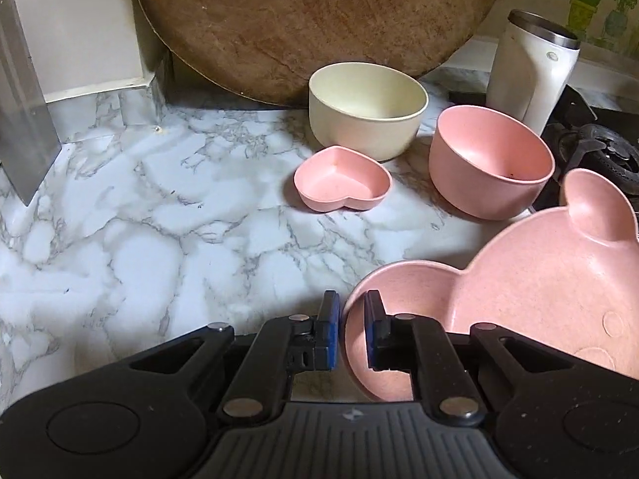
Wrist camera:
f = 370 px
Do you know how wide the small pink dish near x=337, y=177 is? Approximately 8cm
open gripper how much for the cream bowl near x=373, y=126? Approximately 10cm
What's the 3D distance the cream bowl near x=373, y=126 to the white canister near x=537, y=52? Approximately 20cm
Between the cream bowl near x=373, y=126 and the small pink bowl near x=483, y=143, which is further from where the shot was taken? The small pink bowl
